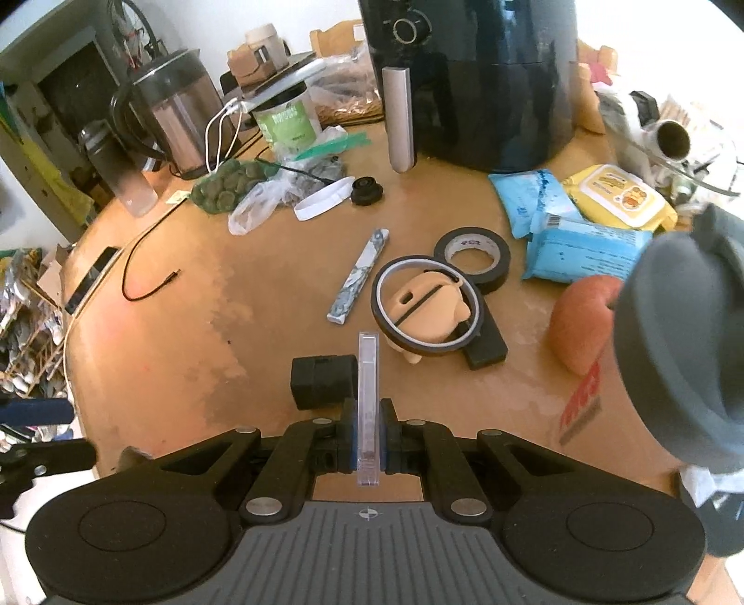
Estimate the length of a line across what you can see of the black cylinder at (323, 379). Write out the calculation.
Real span: about 3.8 cm
Edge pixels: (322, 356), (326, 407)
Apparent span = sqrt((326 - 322)^2 + (407 - 356)^2) = 51 px
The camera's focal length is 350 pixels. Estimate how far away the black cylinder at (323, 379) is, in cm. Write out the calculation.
Depth = focal length * real span / apparent span = 350 * 3.8 / 51 = 26.1 cm
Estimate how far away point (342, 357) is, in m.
0.260
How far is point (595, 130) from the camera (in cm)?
40.0
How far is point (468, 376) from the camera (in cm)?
26.6
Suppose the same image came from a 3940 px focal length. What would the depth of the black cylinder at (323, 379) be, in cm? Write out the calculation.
Depth = focal length * real span / apparent span = 3940 * 3.8 / 51 = 293.6 cm
